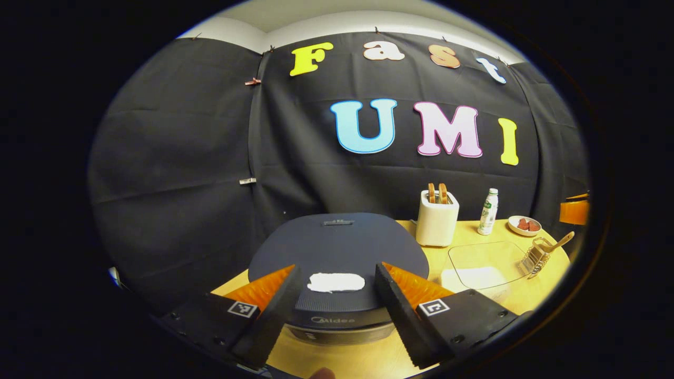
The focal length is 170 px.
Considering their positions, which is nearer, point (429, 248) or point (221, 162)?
point (429, 248)

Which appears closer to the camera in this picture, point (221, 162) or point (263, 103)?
point (221, 162)

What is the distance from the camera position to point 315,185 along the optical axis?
2.759ft

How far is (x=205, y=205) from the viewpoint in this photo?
0.64 meters

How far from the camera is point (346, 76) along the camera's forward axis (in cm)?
69.6

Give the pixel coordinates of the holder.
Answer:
(534,256)

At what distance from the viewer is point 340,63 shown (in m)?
0.68

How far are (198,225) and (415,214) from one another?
1070 mm

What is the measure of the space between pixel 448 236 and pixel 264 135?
105.5cm

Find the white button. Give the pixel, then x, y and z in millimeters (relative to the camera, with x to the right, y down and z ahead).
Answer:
(335, 282), at (-1, 94, 130)

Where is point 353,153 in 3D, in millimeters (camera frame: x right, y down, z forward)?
(80, -196, 785)

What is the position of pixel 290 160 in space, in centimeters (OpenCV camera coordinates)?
(-24.7, -18.0, 85.9)

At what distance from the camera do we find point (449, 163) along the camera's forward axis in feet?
2.20

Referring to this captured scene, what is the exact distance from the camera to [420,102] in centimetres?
64.4

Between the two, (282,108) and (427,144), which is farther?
(282,108)

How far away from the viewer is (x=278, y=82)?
781 mm

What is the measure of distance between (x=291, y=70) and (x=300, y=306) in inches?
45.61

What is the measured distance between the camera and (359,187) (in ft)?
2.66

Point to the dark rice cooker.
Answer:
(337, 252)

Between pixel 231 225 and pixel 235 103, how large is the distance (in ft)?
2.62

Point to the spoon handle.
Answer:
(561, 241)
